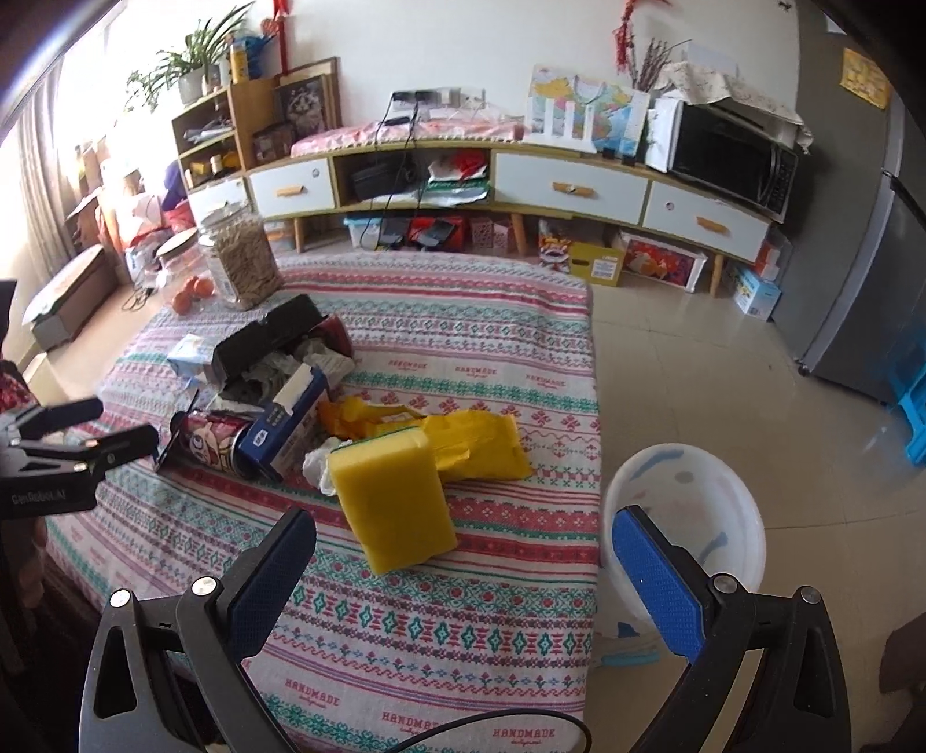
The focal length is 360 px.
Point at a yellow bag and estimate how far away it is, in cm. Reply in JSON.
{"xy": [463, 443], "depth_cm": 26.7}
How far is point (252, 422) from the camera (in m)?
0.25
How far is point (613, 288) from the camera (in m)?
1.12
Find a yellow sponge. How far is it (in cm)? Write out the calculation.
Location: (393, 497)
Endpoints: (345, 515), (442, 487)
Apparent size = sqrt((442 - 345)^2 + (515 - 487)^2) = 101 px
Real size ≈ 5.7 cm
Depth = focal length * real size / apparent size = 360 * 5.7 / 101 = 20.3 cm
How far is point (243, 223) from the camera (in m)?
0.36
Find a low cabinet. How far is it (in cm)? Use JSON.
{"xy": [521, 179], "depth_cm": 89.4}
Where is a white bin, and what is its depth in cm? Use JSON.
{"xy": [683, 521], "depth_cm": 33.3}
